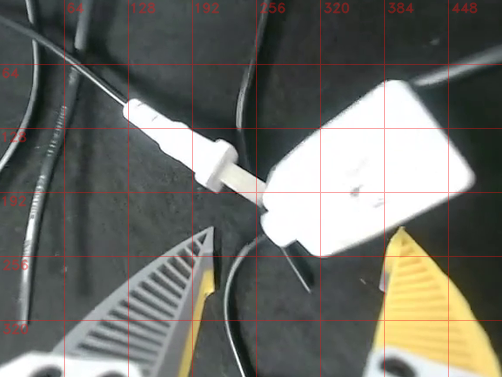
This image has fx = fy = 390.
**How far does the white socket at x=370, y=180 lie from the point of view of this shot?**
Somewhere near 10.1 cm.

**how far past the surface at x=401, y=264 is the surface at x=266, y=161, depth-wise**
2.6 cm behind.

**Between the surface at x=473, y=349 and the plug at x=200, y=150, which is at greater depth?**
I'd go with the plug at x=200, y=150.

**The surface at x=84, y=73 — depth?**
14.2 cm, roughly.

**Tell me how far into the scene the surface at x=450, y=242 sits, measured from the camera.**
12.8 cm.

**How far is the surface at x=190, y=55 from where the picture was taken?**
13.5 cm from the camera.

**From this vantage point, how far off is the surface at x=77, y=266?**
The depth is 15.9 cm.

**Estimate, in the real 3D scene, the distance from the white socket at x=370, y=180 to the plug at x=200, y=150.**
roughly 5.0 cm

